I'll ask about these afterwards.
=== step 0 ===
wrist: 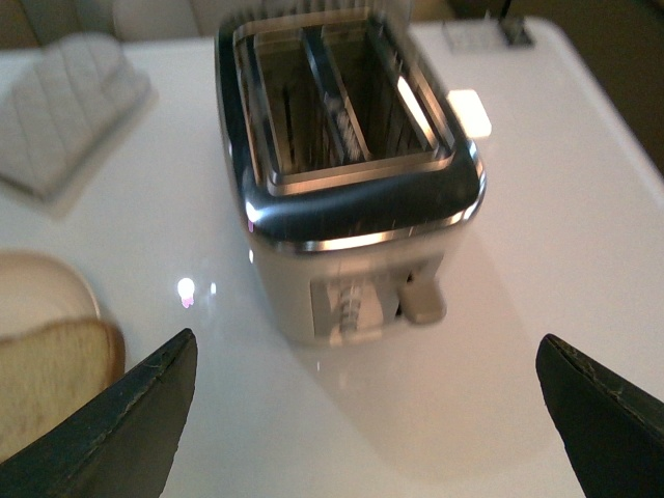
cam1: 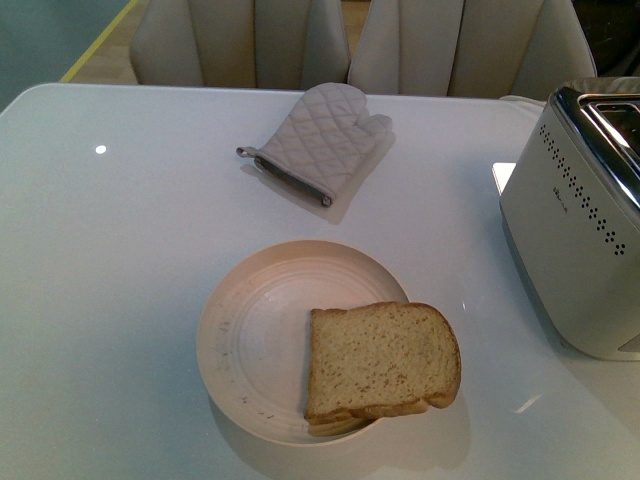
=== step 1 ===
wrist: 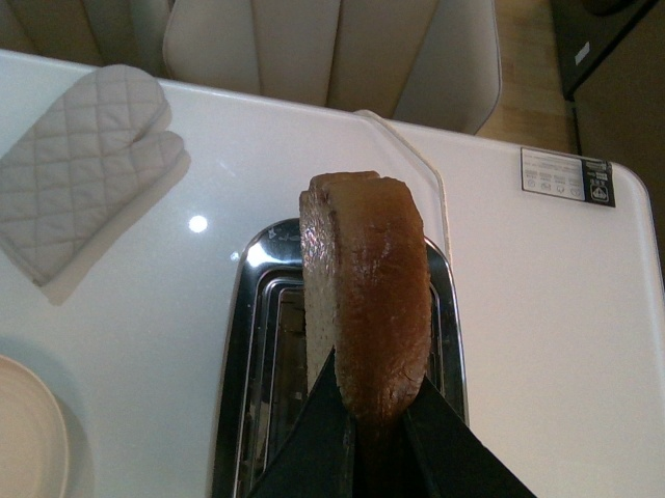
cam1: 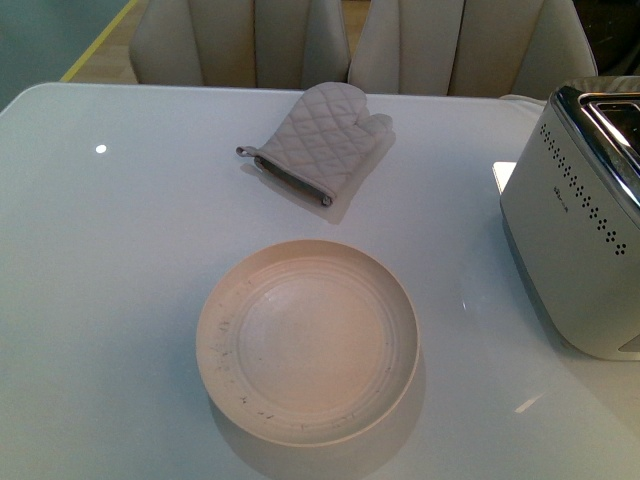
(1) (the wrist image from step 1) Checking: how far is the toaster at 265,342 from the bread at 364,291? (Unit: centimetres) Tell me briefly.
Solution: Straight line: 20.3 centimetres.
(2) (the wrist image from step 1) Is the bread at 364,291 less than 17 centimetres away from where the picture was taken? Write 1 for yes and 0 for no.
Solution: 1
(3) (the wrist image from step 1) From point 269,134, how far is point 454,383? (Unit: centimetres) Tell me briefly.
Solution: Somewhere around 41.2 centimetres.
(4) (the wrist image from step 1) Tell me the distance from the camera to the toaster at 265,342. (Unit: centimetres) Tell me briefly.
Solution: 26.3 centimetres from the camera.
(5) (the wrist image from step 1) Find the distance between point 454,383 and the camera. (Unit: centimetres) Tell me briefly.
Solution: 26.2 centimetres from the camera.
